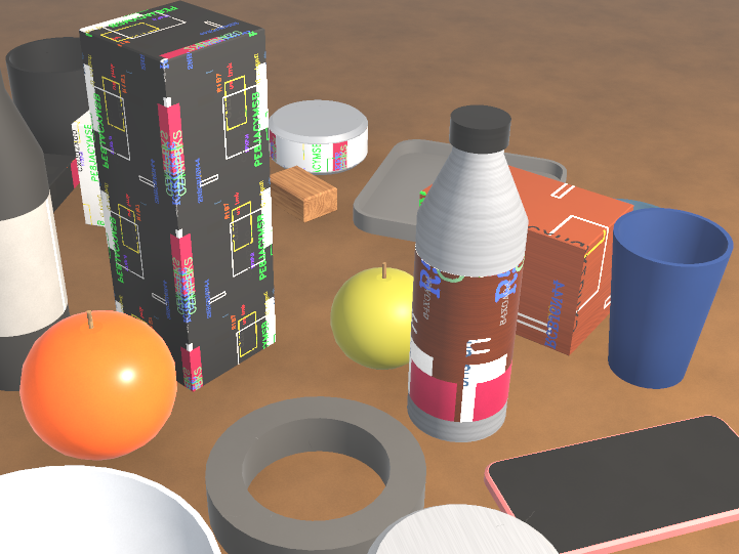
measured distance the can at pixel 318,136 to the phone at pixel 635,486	41.5 cm
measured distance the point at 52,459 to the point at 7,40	69.1 cm
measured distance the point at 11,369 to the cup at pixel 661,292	37.8 cm
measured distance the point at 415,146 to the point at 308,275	21.4 cm
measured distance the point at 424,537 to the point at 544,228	29.5 cm
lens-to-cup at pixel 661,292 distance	58.1 cm
